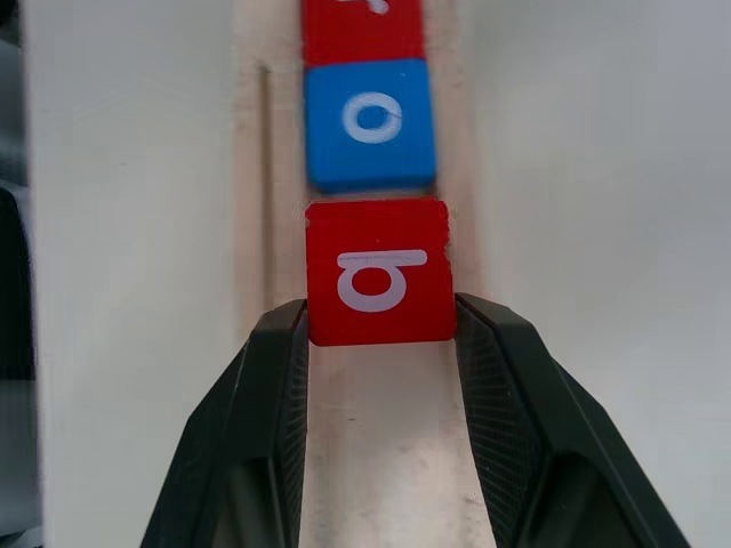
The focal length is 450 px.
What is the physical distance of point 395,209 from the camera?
9.9 centimetres

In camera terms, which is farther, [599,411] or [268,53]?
[268,53]

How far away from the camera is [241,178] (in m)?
0.118

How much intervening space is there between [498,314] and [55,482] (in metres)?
0.130

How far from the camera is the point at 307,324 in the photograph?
0.095 m

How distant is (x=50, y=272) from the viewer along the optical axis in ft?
0.443

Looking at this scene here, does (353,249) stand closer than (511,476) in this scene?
No

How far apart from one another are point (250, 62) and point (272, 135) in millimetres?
22

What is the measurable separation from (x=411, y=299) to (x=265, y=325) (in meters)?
0.032

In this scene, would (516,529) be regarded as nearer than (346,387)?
Yes

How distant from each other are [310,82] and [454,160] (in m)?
0.041

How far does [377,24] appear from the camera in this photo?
11.1 cm

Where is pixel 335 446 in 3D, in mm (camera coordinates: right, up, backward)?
(-6, -42, -108)

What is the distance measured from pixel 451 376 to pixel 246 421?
6.1 cm

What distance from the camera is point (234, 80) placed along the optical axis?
12.8cm

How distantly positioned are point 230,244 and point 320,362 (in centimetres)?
4.1

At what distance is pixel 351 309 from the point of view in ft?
0.316

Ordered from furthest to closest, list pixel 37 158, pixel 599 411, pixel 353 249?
pixel 37 158 > pixel 353 249 > pixel 599 411

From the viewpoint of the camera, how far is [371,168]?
0.108m

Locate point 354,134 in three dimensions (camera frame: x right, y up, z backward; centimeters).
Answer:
(-0.1, 3.4, -10.9)

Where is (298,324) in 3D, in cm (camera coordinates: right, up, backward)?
(-1.2, -1.0, -8.6)

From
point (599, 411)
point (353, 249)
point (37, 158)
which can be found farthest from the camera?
point (37, 158)

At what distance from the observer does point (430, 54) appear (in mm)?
116
